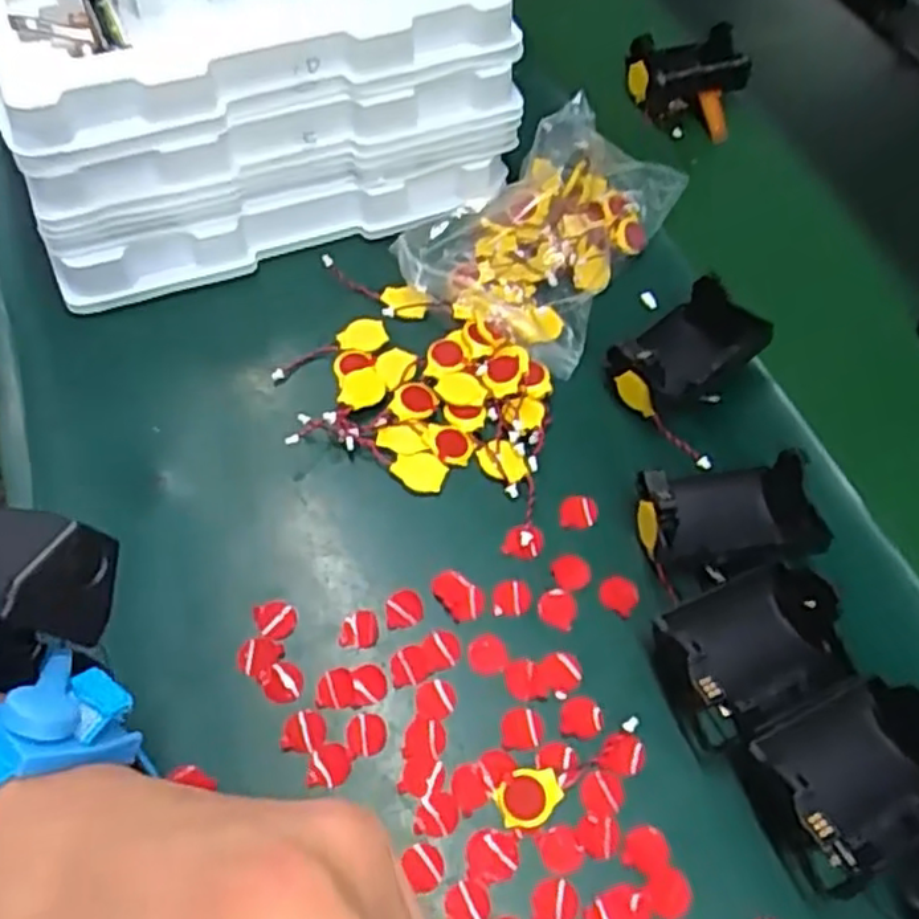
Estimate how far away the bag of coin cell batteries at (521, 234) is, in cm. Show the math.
Opposite edges: (585, 94), (453, 306)
Actual size ≈ 13.3 cm
Apparent size = √((585 - 453)² + (306 - 94)²) = 250 px
Focal length ≈ 850 px
Distance from the camera = focal length × actual size / apparent size = 850 × 13.3 / 250 = 45.2 cm
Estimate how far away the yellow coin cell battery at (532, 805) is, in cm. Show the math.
Opposite edges: (492, 795), (565, 795)
Actual size ≈ 2.7 cm
Apparent size = 565 - 492 = 73 px
Distance from the camera = focal length × actual size / apparent size = 850 × 2.7 / 73 = 31.4 cm
